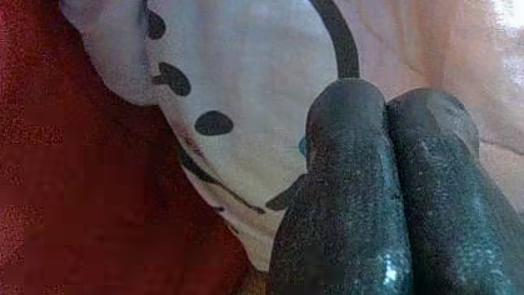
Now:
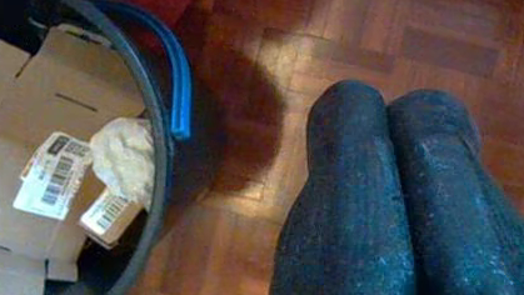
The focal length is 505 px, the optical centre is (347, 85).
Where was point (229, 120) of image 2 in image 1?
out of view
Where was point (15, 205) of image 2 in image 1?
out of view
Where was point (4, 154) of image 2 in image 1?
out of view
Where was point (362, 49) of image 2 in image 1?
out of view
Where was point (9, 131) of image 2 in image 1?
out of view
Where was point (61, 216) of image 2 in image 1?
out of view
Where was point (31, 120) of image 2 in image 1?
out of view
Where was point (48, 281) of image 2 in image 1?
out of view
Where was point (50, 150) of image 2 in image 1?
out of view
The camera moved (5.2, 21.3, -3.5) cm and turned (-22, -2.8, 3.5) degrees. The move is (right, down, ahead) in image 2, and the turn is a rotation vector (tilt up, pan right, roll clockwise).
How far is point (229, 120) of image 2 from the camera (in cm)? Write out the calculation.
Same point in image 1: out of view, so can't triangulate
Depth by eye ≈ 67.9 cm
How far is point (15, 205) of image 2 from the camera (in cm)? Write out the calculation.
Same point in image 1: out of view, so can't triangulate
Depth by eye ≈ 48.9 cm
